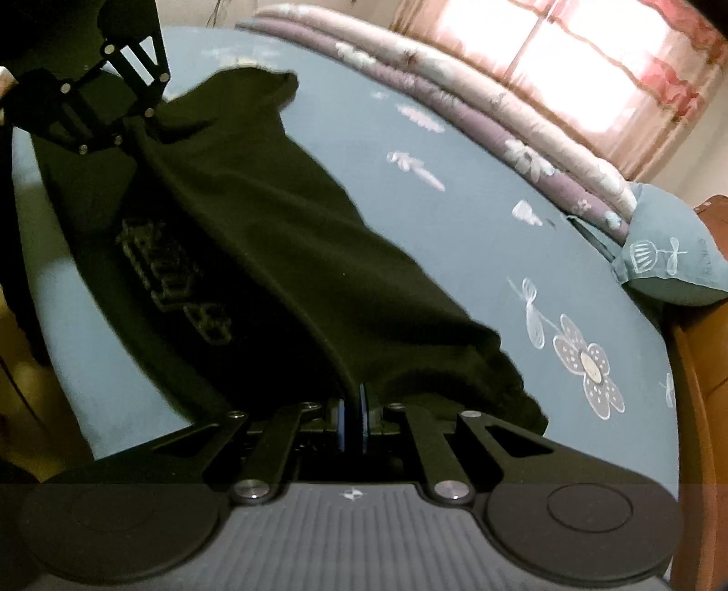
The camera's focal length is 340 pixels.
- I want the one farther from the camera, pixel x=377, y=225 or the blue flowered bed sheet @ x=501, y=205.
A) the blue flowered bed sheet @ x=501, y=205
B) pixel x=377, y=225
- A)
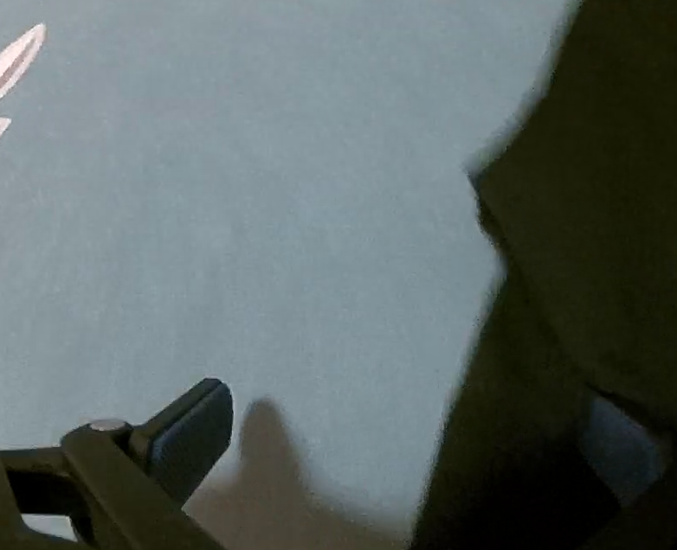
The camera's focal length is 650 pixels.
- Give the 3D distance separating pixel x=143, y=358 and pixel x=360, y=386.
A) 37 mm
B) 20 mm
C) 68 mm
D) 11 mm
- C)
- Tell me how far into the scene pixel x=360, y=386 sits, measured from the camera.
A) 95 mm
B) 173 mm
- B)
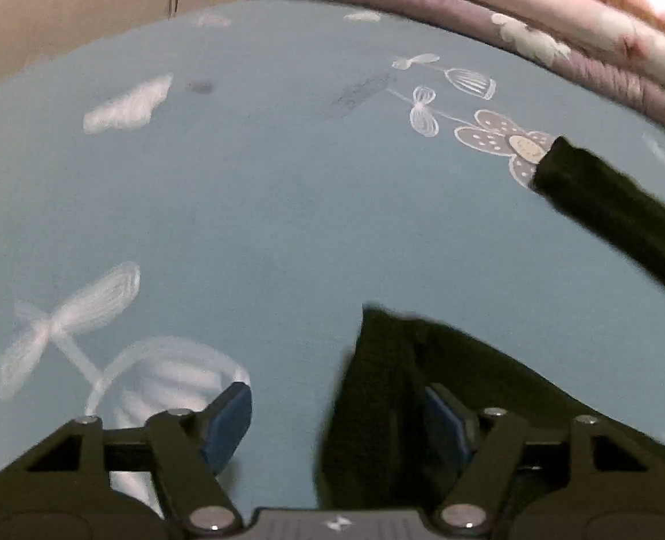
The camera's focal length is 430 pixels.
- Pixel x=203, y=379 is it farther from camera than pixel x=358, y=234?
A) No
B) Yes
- A)
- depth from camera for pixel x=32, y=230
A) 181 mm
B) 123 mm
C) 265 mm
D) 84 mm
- C)
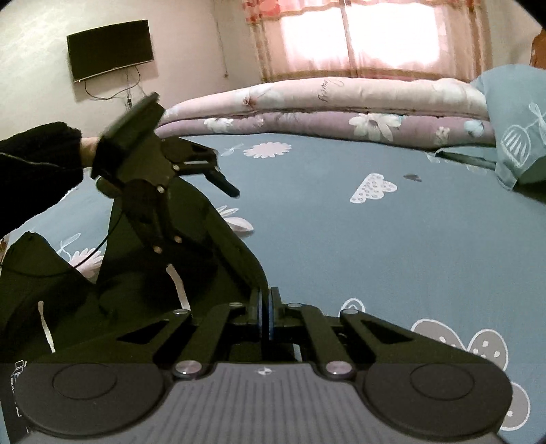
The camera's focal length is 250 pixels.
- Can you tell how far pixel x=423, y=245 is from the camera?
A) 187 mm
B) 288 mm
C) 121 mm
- B)
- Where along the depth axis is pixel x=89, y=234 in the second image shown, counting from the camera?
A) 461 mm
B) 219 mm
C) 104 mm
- B)
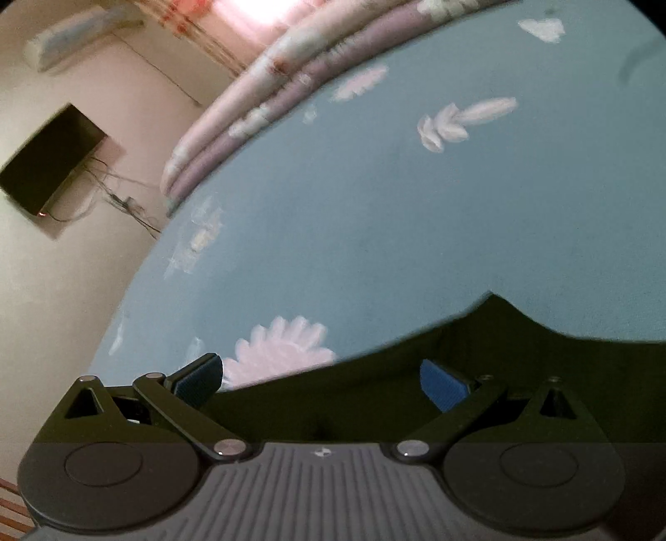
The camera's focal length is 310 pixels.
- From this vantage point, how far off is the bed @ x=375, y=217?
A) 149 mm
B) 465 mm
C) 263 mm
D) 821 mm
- C)
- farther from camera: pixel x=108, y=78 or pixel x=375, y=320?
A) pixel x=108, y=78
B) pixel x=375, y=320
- A)
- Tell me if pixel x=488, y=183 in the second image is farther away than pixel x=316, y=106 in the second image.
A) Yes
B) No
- B)
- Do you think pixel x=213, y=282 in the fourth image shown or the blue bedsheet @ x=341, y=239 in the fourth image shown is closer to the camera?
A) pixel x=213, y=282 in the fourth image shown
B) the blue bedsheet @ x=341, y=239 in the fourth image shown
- A)
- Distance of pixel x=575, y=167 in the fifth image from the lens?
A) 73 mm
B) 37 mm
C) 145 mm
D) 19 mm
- C)
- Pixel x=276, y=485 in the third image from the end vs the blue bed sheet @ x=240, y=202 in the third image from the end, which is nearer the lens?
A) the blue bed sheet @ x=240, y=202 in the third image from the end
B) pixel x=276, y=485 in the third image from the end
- B)
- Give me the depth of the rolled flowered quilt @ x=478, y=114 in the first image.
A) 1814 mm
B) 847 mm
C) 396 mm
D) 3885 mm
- B)
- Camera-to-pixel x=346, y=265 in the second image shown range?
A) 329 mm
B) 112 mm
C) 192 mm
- C)
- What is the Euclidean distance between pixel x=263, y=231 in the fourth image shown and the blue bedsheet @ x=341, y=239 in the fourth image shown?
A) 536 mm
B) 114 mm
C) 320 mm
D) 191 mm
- B)
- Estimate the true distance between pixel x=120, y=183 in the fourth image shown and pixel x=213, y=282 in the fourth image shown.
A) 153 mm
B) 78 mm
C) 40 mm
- A)
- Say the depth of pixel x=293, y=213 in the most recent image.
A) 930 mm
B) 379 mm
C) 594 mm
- B)
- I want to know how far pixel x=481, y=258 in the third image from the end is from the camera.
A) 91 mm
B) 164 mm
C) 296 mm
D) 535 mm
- C)
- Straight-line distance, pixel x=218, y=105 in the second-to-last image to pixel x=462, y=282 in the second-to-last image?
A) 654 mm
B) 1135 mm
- B)
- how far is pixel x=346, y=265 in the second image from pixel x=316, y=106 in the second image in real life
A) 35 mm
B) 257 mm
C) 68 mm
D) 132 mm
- C)
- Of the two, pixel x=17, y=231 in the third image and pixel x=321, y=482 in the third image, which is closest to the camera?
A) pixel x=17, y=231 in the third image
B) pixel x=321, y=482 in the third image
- B)
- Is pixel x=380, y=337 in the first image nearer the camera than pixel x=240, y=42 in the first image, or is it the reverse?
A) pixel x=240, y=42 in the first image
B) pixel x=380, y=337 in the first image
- B)
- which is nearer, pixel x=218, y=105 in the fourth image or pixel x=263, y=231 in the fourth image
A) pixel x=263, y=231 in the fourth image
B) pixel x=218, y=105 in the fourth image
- A)
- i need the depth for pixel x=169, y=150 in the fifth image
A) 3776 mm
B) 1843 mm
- B)
